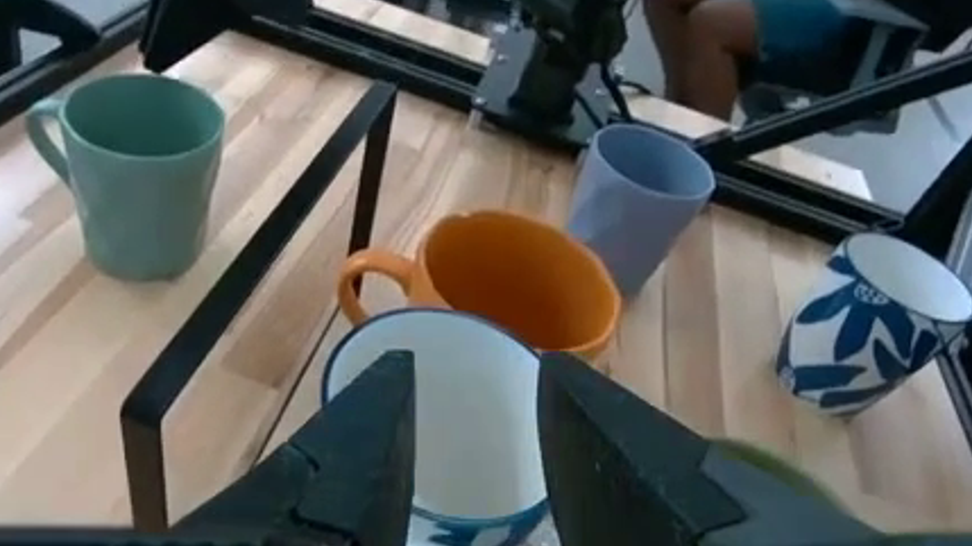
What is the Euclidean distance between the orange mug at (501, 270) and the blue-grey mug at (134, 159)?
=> 19.8cm.
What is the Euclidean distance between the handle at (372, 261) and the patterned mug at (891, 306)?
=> 32.4cm.
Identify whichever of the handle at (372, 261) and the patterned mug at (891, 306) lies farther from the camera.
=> The patterned mug.
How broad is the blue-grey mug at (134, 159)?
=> 8.4cm.
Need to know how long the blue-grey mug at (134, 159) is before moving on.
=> 12.2cm.
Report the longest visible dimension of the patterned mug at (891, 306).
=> 12.2cm.
